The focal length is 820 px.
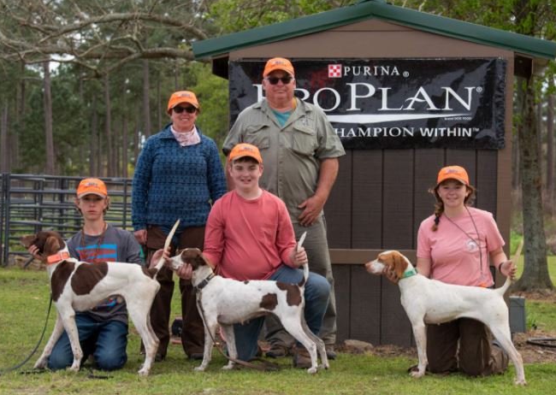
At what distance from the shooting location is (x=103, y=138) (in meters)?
65.2

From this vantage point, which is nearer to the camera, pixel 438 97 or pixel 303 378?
pixel 303 378

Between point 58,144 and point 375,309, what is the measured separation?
151 feet

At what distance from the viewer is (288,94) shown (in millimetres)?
6251

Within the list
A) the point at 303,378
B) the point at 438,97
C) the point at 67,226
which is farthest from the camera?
the point at 67,226

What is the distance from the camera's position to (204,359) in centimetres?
563

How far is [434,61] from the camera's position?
7.11 metres

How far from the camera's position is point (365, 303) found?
7.23 m

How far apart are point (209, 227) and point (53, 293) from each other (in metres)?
1.15

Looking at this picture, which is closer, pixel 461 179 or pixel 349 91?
pixel 461 179

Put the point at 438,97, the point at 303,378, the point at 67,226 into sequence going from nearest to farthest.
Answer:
the point at 303,378 → the point at 438,97 → the point at 67,226

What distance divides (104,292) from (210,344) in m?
0.81

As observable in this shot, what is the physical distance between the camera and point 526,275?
1210cm

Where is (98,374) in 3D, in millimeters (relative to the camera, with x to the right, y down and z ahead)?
(-1198, 1181, 5457)

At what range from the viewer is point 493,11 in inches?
411

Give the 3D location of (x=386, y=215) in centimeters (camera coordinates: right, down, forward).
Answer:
(96, 15, 720)

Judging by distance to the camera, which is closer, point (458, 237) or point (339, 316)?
point (458, 237)

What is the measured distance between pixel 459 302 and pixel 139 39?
11.0 metres

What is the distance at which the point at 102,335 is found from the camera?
231 inches

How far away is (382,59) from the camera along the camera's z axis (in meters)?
7.17

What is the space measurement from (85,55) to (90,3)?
88.7 inches

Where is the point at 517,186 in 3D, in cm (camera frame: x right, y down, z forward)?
(1164, -52, 3958)

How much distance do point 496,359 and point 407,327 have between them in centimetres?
142
